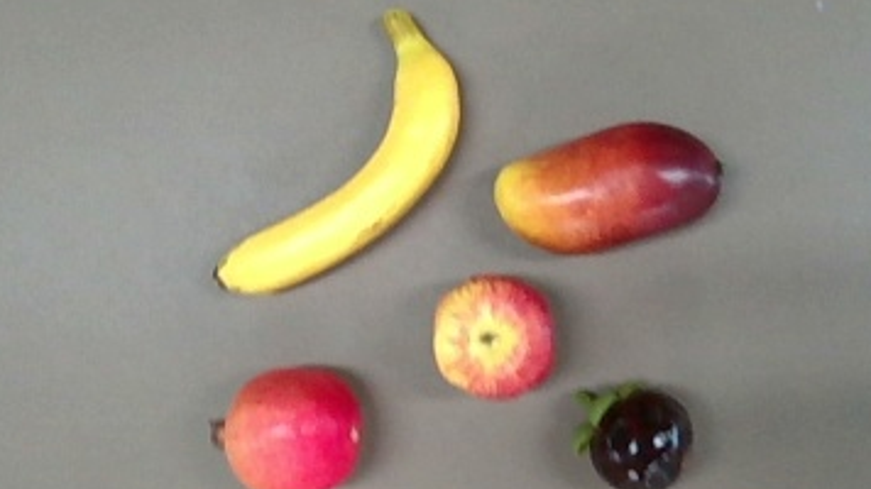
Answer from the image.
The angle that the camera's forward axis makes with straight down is 5 degrees.
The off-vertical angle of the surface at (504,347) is 87 degrees.
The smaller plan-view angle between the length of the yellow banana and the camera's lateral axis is 56 degrees.
